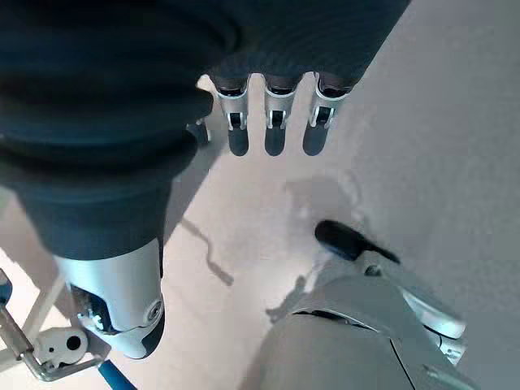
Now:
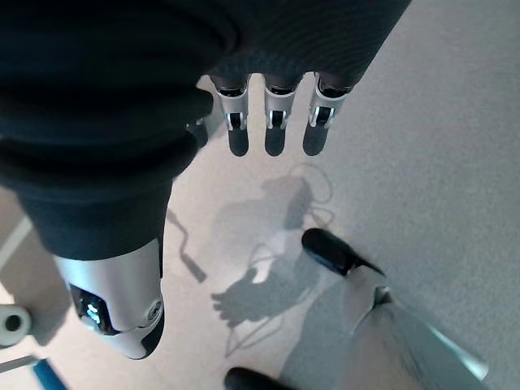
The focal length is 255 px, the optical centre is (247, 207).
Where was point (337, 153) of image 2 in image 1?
[339, 151]
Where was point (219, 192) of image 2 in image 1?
[235, 202]
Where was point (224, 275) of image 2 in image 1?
[250, 277]
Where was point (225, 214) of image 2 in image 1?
[243, 221]
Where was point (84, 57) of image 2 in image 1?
on the gripper
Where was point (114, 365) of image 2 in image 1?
[161, 370]
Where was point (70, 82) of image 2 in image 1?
on the gripper
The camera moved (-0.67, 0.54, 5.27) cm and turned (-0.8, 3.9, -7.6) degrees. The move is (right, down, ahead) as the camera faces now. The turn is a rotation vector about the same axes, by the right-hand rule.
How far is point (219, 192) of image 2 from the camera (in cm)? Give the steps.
Same point in image 1: (235, 202)
Lens distortion: small
Without the rotation = (235, 202) rotated by (0.8, -3.9, 7.6) degrees = (219, 196)
Shift in y = 196 - 192 = 4 px, too small to triangulate
Depth by eye ≈ 62.2 cm
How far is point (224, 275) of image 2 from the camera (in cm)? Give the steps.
Same point in image 1: (250, 277)
Lens distortion: small
Without the rotation = (250, 277) rotated by (0.8, -3.9, 7.6) degrees = (224, 272)
Shift in y = 272 - 275 = -3 px, too small to triangulate
Depth by eye ≈ 61.2 cm
